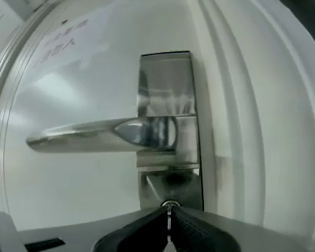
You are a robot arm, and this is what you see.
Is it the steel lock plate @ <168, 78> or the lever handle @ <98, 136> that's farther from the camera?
steel lock plate
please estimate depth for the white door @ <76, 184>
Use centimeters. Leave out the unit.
13.3
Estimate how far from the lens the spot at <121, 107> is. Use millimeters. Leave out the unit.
148
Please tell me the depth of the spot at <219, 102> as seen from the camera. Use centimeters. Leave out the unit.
10.7
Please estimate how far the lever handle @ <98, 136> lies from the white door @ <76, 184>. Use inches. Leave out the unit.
4.8
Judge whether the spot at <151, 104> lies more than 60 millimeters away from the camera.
Yes
